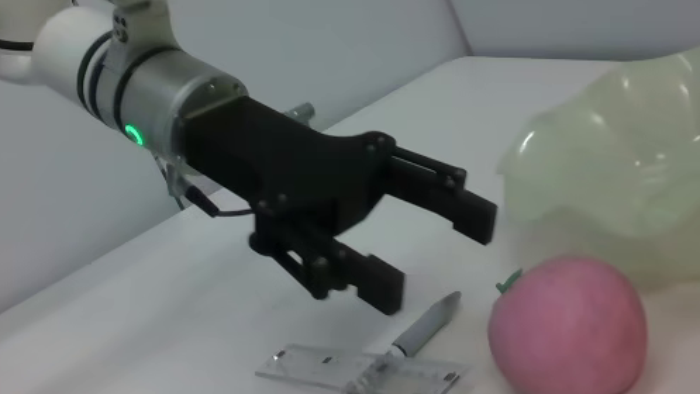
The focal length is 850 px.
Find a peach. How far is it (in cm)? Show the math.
Pixel: (566, 335)
Opposite edges: (495, 361), (644, 306)
Size in the image = √((644 − 495)² + (361 − 306)²) = 159 px
Real size ≈ 6.6 cm
Distance = focal length × real size / size in the image = 850 × 6.6 / 159 = 35.3 cm
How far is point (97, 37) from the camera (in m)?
0.477
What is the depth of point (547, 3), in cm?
80.9
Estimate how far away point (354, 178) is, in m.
0.384
